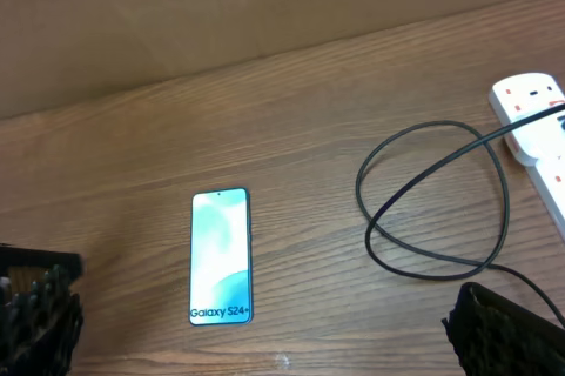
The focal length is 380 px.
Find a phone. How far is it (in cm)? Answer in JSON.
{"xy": [221, 303], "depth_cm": 43.4}
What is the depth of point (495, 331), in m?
0.080
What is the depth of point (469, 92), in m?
0.458
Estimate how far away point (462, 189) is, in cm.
42.1
